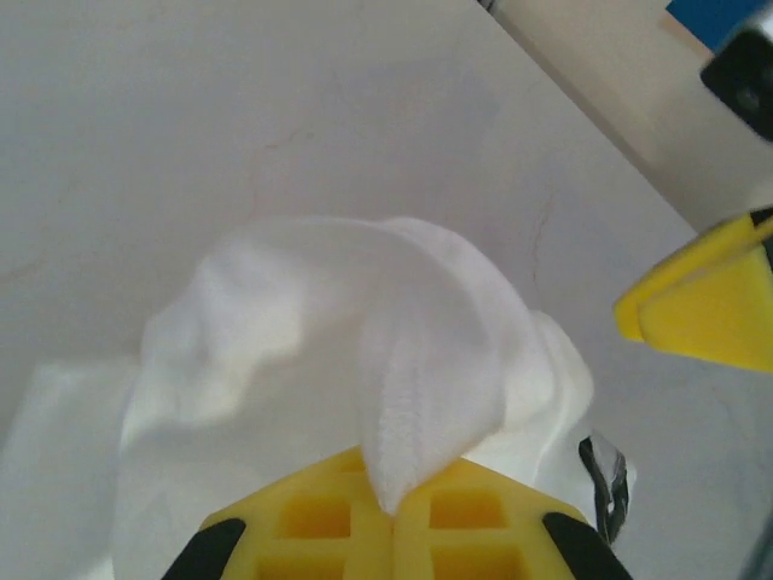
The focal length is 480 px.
Find the left/right offset of the white cloth at (283,335) relative to the tips of the gripper. Use centimeters. A rough figure will do. Say it as you would aloud. Answer: six centimetres left
What distance along the pointing axis separates the jaws from the white cloth at (283,335)? Use centimeters. A rough figure will do. Say it as you would aloud. Answer: seventeen centimetres
